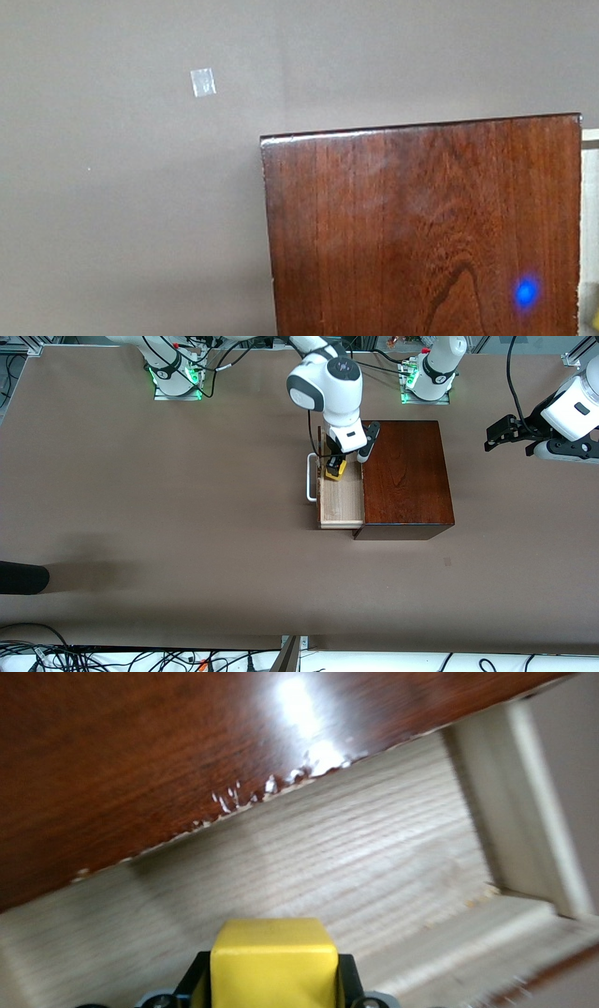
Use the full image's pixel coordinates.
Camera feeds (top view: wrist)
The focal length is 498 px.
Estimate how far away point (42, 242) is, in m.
0.584
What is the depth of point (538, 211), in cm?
39.9
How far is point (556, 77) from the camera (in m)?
0.594
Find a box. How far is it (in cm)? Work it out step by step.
Pixel: (426, 308)
Endpoints: (278, 334), (576, 307)
Span in pixels = sqrt((576 - 278)^2 + (334 - 307)^2) = 299 px
Physical span: about 25.2 cm
Depth = focal length * physical span / span in pixels = 498 * 25.2 / 299 = 42.0 cm
